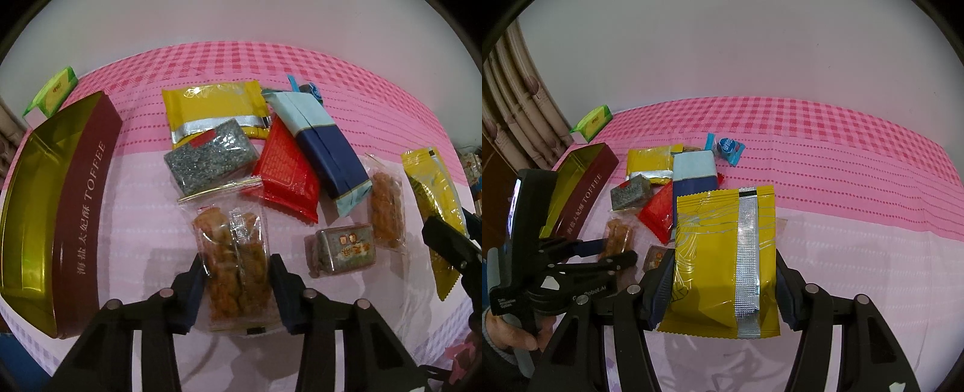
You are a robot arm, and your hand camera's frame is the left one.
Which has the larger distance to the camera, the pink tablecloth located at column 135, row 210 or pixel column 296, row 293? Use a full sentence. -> Comparing how far the pink tablecloth located at column 135, row 210 and pixel column 296, row 293 are from the camera, the farther is the pink tablecloth located at column 135, row 210.
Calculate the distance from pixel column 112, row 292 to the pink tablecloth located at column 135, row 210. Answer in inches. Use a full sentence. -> The straight-line distance between pixel column 112, row 292 and the pink tablecloth located at column 135, row 210 is 2.8 inches.
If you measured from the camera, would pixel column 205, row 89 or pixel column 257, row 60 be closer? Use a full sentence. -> Between pixel column 257, row 60 and pixel column 205, row 89, the nearer to the camera turns out to be pixel column 205, row 89.
